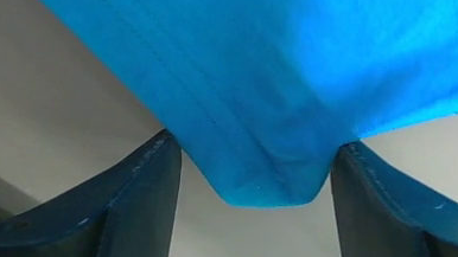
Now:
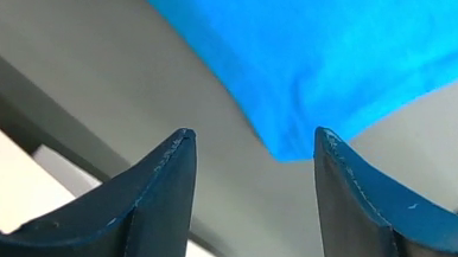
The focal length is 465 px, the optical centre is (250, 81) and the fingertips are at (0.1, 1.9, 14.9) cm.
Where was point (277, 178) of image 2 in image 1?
[227, 221]
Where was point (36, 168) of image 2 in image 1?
out of view
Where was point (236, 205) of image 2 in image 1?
[176, 243]
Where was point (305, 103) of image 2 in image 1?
[270, 139]
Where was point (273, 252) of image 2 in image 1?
out of view
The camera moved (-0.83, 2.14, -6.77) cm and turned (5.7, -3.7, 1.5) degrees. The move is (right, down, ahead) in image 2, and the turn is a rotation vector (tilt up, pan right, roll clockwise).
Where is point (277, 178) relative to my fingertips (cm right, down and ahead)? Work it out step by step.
Same point in image 1: (227, 221)
Lens distortion: small
Without the rotation = (227, 221) rotated by (-5.7, 3.7, -1.5) degrees = (261, 273)
Parallax in y = 273 − 178 = 95 px
Pixels from centre = 273 − 81 = 192 px
Depth = (focal length × move down − pixels from centre × move ahead) ÷ parallax = (465 × 2.14 − 192 × (-6.77)) ÷ 95 = (995.1 − (-1299.84)) ÷ 95 = 2294.94 ÷ 95 = 24.2 cm
Right of the camera = (x − centre x) × depth ÷ focal length = (277 − 250) × 24.2 ÷ 465 = 1.4 cm
Down from the camera = (y − centre y) × depth ÷ focal length = (178 − 81) × 24.2 ÷ 465 = 5.0 cm
Offset = (right, down, depth) − fingertips = (1.4, 5.0, 24.2) − (0.1, 1.9, 14.9) = (1.3, 3.1, 9.3) cm
Would closing now pinch that exact spot? no
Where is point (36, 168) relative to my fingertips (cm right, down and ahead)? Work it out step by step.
Same point in image 1: out of view, so can't triangulate
Depth ≈ 18.5 cm
Right of the camera = (x − centre x) × depth ÷ focal length = (36 − 250) × 18.5 ÷ 465 = -8.5 cm
Down from the camera = (y − centre y) × depth ÷ focal length = (168 − 81) × 18.5 ÷ 465 = 3.5 cm
Offset = (right, down, depth) − fingertips = (-8.5, 3.5, 18.5) − (0.1, 1.9, 14.9) = (-8.6, 1.6, 3.6) cm
Would closing now pinch that exact spot? no
